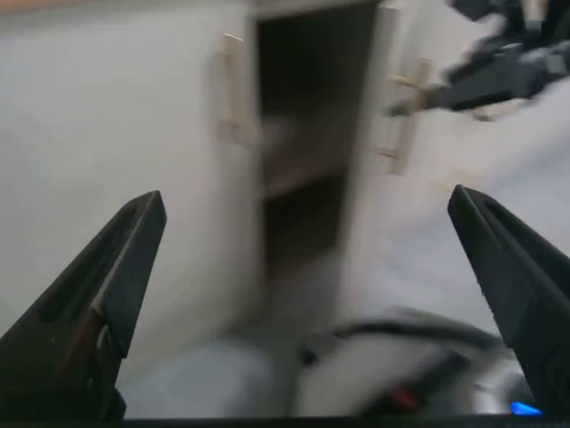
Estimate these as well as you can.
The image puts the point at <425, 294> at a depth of 1.032 meters.
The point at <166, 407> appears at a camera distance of 0.803 meters.
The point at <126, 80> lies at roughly 0.374 meters from the camera.
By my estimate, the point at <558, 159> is 1.536 meters from the camera.
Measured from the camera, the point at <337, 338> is 0.673 meters away.
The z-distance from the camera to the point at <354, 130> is 0.688 meters.
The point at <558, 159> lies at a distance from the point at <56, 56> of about 1.772 meters.
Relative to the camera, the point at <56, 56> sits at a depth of 0.323 meters.
